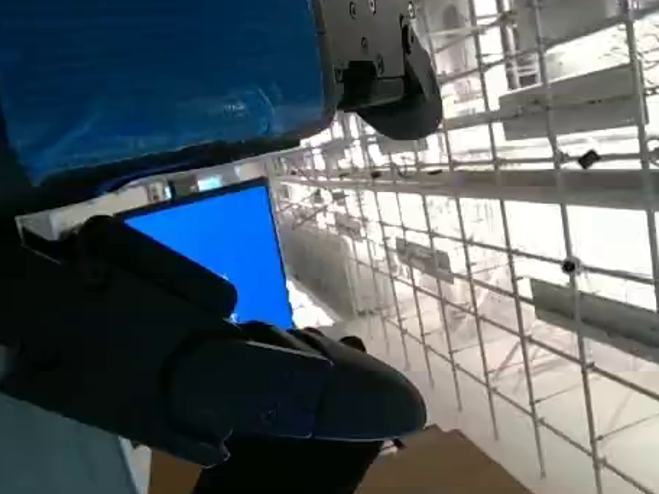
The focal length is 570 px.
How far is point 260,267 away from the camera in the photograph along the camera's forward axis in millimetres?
1384

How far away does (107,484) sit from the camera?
38.75 inches

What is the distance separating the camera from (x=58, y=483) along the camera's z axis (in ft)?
3.220

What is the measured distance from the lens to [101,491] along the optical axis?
3.229 feet

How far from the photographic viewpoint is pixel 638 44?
2.335 meters

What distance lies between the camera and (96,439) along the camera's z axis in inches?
38.85

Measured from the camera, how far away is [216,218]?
1.340 m

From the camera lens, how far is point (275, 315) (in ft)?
4.613
